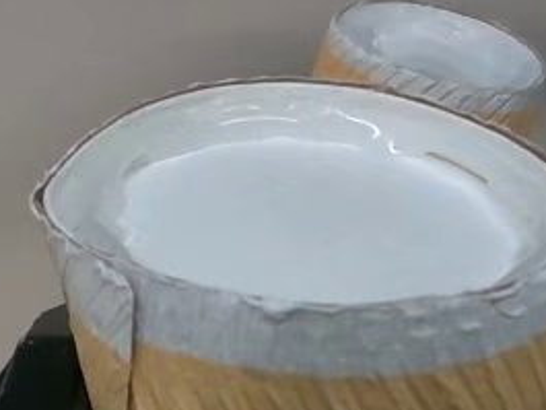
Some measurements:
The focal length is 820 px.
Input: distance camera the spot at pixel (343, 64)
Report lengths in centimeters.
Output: 19.8 cm
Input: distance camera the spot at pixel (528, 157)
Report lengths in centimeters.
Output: 8.7 cm
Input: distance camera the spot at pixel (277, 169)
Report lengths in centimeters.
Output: 9.1 cm
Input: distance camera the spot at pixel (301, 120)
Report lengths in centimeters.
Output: 9.7 cm
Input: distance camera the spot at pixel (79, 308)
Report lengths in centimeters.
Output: 6.6 cm
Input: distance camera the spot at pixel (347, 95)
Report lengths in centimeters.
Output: 9.8 cm
